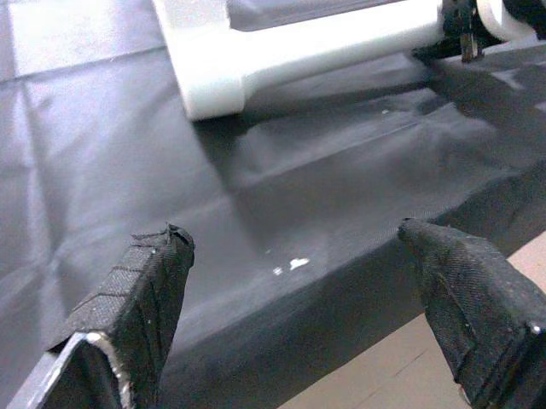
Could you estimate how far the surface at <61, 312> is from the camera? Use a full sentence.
The depth of the surface at <61, 312> is 155 mm.
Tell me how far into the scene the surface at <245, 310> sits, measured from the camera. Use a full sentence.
The camera is separated from the surface at <245, 310> by 170 mm.
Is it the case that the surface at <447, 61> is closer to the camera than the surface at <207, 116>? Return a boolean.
false
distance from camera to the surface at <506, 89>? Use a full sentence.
The image puts the surface at <506, 89> at a depth of 275 mm.
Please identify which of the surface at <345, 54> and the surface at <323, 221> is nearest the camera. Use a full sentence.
Comparing the surface at <345, 54> and the surface at <323, 221>, the smaller distance from the camera belongs to the surface at <323, 221>.
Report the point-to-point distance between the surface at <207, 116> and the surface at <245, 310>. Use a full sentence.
The straight-line distance between the surface at <207, 116> and the surface at <245, 310> is 143 mm.
